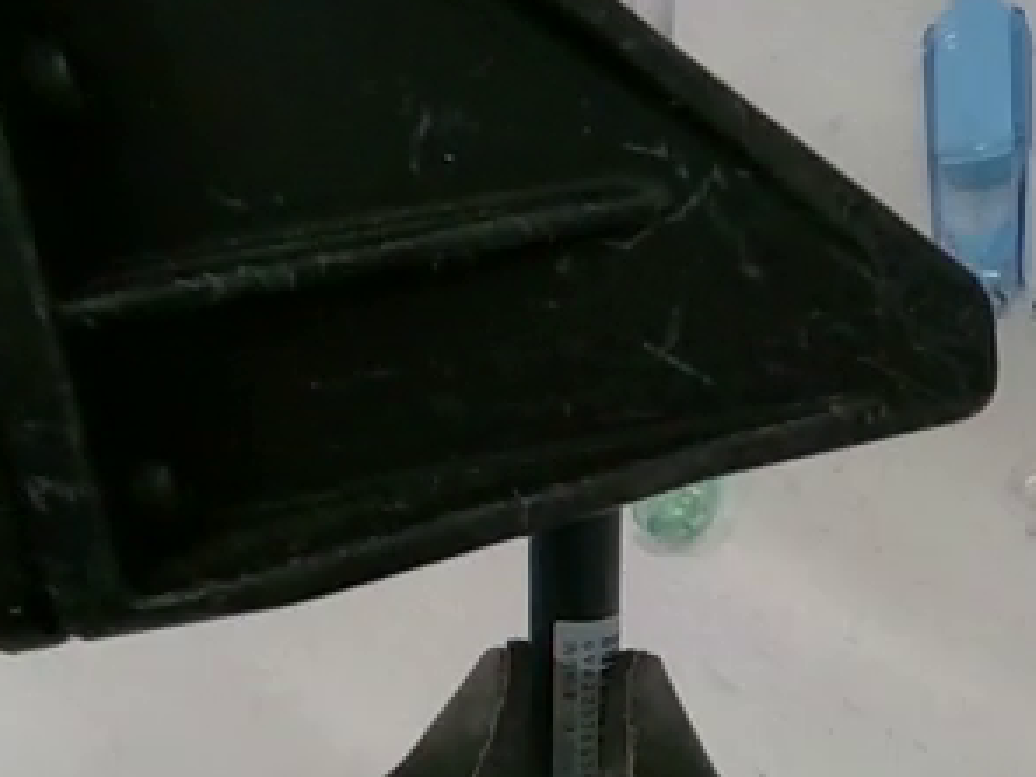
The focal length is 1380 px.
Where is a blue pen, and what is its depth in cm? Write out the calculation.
Position in the image: (978, 43)
Edges: (929, 119), (1030, 119)
Span in the image = 1030 − 929 = 101 px
Real span ≈ 2.4 cm
Distance = focal length × real span ÷ span in the image = 1380 × 2.4 ÷ 101 = 32.8 cm
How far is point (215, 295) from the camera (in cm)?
10.0
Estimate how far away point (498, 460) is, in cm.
11.5
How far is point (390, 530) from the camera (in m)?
0.11
